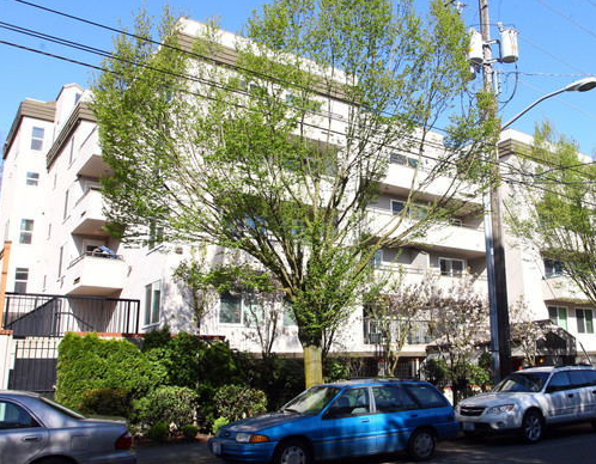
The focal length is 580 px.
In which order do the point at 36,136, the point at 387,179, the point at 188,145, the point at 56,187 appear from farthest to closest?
the point at 36,136
the point at 56,187
the point at 387,179
the point at 188,145

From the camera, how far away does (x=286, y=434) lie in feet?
31.0

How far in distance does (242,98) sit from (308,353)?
6.13m

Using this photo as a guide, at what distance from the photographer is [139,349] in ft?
51.2

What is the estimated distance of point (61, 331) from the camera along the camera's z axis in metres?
19.2

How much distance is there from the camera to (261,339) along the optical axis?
17.5m

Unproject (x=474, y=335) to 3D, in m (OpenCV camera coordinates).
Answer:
(6.10, 3.58, 19.65)

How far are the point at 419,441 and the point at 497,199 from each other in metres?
6.68

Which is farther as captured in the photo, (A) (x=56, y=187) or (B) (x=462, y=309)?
(A) (x=56, y=187)

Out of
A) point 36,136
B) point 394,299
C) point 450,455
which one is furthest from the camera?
point 36,136

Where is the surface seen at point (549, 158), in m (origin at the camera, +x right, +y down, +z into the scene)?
(9.07, -2.65, 20.43)

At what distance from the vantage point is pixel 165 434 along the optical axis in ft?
44.0

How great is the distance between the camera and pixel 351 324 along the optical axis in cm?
2062

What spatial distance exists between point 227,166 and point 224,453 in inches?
239

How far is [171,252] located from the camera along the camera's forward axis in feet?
62.4

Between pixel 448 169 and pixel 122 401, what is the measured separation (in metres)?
9.44

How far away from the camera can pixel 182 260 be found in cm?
1880

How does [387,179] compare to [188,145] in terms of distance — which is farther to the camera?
[387,179]

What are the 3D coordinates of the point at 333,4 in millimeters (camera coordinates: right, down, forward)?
(787, -5044, 12872)

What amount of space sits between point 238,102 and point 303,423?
23.7 ft

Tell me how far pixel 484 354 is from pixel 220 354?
11954 mm

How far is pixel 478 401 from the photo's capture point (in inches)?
522

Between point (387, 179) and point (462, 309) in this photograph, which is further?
point (387, 179)
